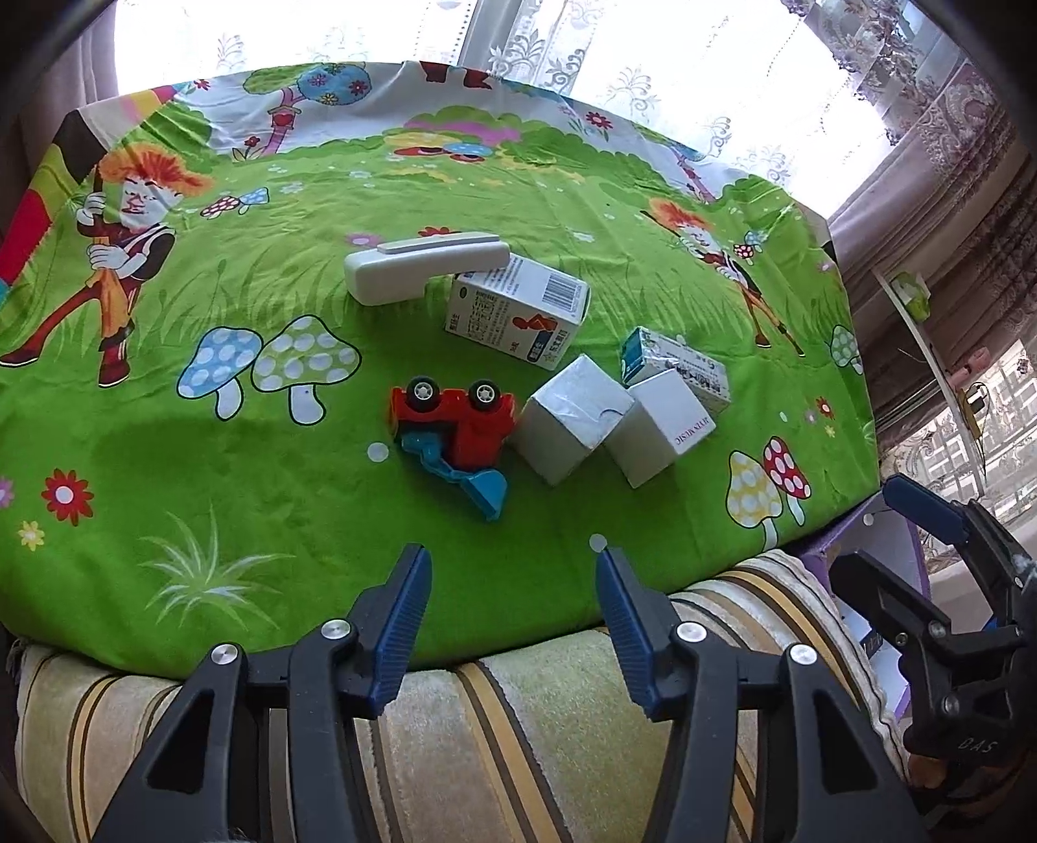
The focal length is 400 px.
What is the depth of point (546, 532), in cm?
18.3
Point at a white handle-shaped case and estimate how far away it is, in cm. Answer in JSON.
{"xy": [422, 266], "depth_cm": 17.6}
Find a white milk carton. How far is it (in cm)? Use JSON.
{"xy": [518, 307], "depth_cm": 19.1}
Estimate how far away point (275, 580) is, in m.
0.138
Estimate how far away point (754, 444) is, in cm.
25.8
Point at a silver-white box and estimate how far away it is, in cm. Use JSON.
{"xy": [571, 417], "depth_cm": 16.1}
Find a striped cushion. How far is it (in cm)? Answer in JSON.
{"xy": [518, 712], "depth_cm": 11.5}
